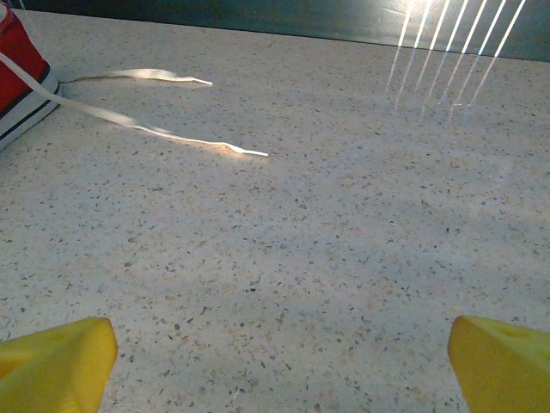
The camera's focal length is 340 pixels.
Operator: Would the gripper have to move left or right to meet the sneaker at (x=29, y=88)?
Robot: Left
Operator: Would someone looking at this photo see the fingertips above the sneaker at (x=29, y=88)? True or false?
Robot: False
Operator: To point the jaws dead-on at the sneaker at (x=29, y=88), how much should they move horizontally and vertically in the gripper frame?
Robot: Left by 20.1 cm and up by 4.2 cm
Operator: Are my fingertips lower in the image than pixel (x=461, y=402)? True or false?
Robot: False
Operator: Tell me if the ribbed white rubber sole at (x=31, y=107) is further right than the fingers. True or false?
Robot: False
